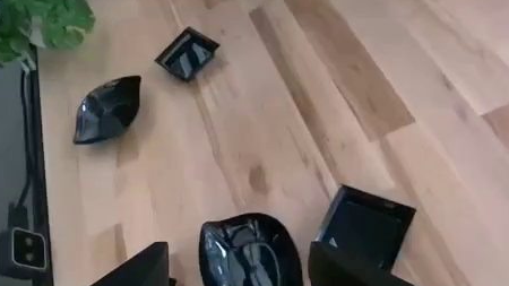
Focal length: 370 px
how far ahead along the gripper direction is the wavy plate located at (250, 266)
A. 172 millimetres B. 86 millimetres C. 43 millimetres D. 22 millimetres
A
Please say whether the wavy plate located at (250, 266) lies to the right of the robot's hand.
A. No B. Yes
B
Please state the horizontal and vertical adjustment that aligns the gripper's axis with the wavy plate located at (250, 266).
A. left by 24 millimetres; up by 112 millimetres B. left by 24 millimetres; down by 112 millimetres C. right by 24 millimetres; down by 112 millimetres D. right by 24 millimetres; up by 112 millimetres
C
